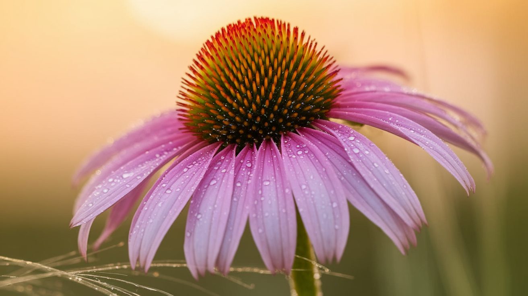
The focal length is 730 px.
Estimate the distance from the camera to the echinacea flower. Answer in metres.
About 0.133 metres.

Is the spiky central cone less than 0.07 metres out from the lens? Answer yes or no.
No.

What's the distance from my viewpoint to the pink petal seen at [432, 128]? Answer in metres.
About 0.144 metres.

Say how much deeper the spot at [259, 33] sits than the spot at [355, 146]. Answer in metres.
About 0.027 metres.

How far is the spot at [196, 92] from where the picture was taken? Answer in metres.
About 0.153 metres.

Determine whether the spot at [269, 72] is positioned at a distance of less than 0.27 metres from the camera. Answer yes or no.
Yes.

